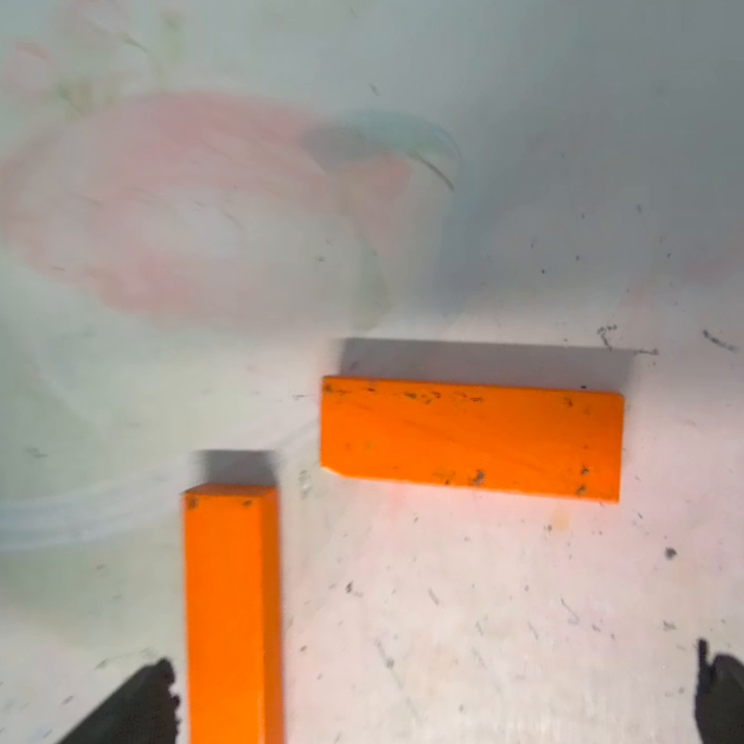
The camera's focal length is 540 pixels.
The distance between the lens and the orange block near (461,435) is 0.16 m.
A ruler laid along the orange block near (461,435) would read about 0.09 m.
